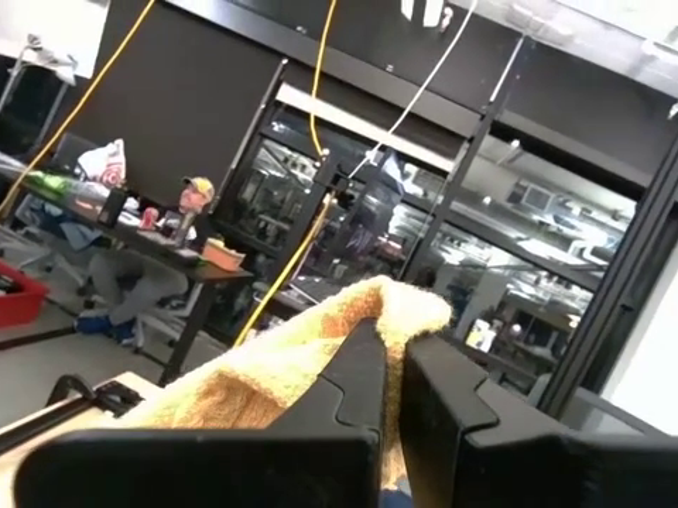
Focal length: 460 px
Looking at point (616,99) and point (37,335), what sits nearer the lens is point (37,335).
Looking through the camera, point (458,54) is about 3.4 meters away.
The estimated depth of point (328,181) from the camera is 1.4 meters.
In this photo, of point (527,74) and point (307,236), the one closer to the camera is point (307,236).
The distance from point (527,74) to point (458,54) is 0.5 meters.
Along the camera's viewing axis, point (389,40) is 3.4 meters out.
